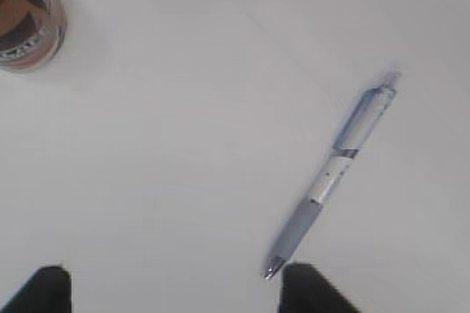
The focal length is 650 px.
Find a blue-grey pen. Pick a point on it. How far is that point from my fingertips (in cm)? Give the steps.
Where the fingertips would meet: pixel (175, 312), depth ≈ 12.0 cm
Blue-grey pen: pixel (375, 102), depth ≈ 39.6 cm
Ahead = object depth - fingertip depth = 39.6 - 12.0 = 27.6 cm
Right of the fingertips ≈ 12.6 cm
Down from the fingertips ≈ -5.5 cm
Distance = sqrt(ahead^2 + right^2 + down^2) = sqrt(27.6^2 + 12.6^2 + (-5.5)^2) = 30.8 cm
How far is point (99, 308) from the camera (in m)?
0.40
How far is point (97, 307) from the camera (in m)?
0.40
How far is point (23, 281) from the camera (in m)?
0.40
